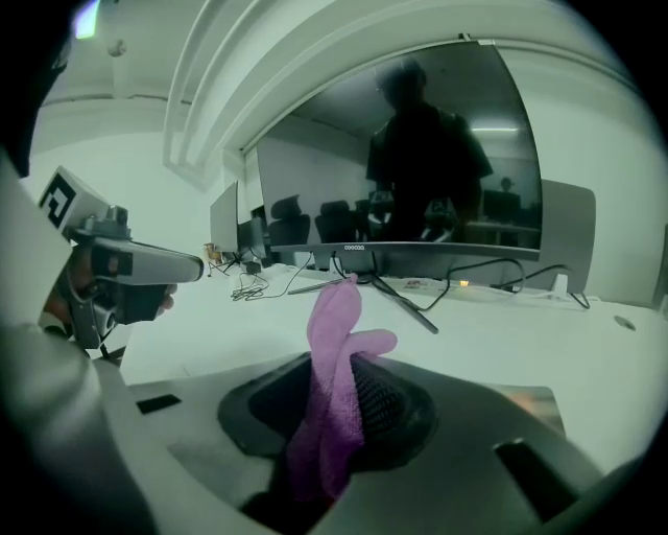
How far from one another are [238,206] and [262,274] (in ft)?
3.372

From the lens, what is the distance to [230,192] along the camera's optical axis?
26.96 inches

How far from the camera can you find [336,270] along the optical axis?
1.535 ft

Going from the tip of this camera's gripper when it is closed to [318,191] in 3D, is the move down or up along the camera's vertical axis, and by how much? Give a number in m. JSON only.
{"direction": "up", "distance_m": 0.223}

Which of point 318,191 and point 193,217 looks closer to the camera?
point 318,191

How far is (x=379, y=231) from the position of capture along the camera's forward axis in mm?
264

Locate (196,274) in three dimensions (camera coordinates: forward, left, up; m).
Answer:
(0.125, 0.134, -0.002)

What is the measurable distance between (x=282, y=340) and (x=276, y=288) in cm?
24.5

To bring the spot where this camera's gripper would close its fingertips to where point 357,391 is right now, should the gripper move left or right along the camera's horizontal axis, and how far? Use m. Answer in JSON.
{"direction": "right", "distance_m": 0.022}

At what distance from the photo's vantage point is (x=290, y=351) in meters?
0.196

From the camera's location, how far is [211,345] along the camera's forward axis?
0.674ft

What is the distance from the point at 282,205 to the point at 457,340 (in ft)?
1.515

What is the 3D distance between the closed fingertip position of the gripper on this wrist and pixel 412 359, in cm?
12.0

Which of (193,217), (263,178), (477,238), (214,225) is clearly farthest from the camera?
(193,217)

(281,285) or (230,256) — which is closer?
(281,285)

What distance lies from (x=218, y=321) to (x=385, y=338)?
0.333 m

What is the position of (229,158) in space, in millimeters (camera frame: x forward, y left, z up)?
(1031, 900, 975)

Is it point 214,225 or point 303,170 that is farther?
point 214,225

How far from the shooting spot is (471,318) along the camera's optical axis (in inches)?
8.11

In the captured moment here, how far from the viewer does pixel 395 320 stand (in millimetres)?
241

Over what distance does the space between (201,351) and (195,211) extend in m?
1.822

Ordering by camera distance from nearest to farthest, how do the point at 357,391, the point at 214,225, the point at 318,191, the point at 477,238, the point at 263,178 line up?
the point at 357,391 → the point at 477,238 → the point at 318,191 → the point at 263,178 → the point at 214,225

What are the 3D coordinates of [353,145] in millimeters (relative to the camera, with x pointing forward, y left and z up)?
(236, -33, 225)

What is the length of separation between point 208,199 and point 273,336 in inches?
71.14

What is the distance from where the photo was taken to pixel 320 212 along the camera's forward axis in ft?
1.069

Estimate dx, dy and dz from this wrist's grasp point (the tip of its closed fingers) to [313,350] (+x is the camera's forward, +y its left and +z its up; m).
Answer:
(-0.009, 0.007, 0.001)

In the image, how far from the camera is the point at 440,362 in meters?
0.146
